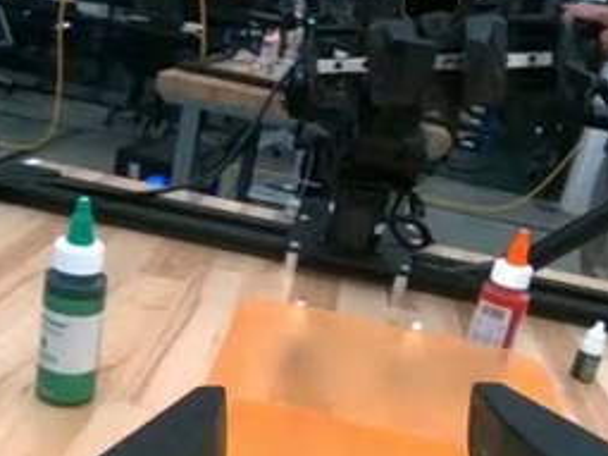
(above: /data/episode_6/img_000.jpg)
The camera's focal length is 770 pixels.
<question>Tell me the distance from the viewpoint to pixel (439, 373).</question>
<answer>around 480 mm</answer>
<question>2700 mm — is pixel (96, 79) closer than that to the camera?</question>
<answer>no</answer>
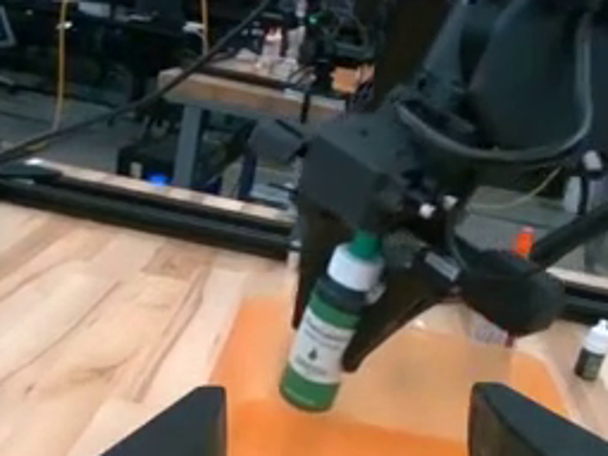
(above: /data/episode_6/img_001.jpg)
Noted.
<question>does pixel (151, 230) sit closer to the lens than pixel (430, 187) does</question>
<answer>no</answer>
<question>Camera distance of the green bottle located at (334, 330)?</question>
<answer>around 416 mm</answer>
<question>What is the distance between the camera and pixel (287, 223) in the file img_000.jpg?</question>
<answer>around 836 mm</answer>
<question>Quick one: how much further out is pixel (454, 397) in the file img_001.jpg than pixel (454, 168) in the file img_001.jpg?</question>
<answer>around 157 mm</answer>
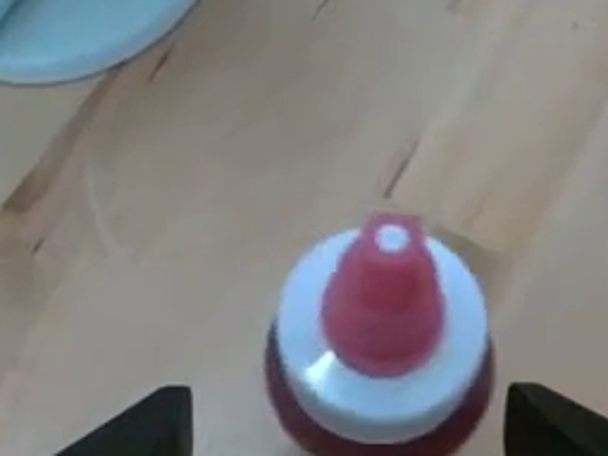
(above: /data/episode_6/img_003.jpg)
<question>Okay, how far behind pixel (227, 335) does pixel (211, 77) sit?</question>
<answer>around 34 mm</answer>
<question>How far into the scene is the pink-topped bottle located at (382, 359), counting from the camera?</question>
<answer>around 100 mm</answer>
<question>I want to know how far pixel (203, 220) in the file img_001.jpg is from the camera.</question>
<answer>around 797 mm</answer>
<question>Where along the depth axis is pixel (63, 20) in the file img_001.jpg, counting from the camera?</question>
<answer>around 4020 mm</answer>
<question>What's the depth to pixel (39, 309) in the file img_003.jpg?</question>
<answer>around 204 mm</answer>
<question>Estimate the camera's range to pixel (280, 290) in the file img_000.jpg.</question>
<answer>around 694 mm</answer>
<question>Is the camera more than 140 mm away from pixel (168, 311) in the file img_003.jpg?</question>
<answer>yes</answer>
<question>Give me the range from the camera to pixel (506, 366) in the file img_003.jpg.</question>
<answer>around 188 mm</answer>
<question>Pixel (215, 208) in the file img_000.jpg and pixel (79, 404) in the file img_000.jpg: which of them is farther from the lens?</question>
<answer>pixel (215, 208) in the file img_000.jpg</answer>
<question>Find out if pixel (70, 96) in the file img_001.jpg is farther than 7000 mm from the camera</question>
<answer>no</answer>
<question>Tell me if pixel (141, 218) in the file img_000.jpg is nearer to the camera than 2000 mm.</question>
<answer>yes</answer>
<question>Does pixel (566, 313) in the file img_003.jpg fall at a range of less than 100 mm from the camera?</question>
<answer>no</answer>
